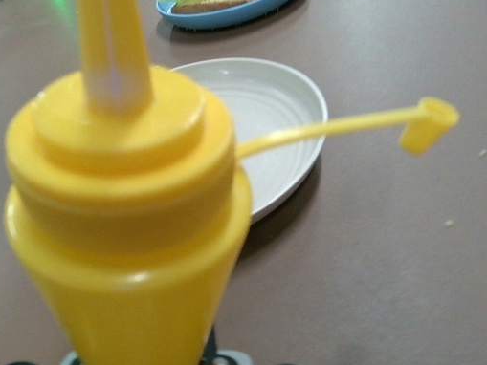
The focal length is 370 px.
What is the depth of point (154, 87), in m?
0.060
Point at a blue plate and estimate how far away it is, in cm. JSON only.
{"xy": [193, 22], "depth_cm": 41.5}
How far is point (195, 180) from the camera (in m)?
0.055
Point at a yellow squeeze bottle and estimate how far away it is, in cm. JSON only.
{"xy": [127, 205], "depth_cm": 5.2}
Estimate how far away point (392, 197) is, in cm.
20.8
